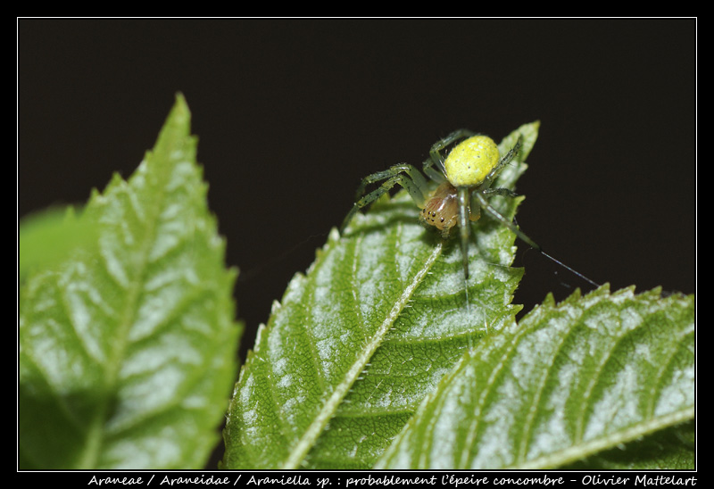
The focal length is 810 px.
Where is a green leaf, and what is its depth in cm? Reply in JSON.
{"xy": [133, 327], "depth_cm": 5.4}
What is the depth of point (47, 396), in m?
0.055
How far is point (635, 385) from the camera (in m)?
0.065
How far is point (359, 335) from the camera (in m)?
0.071
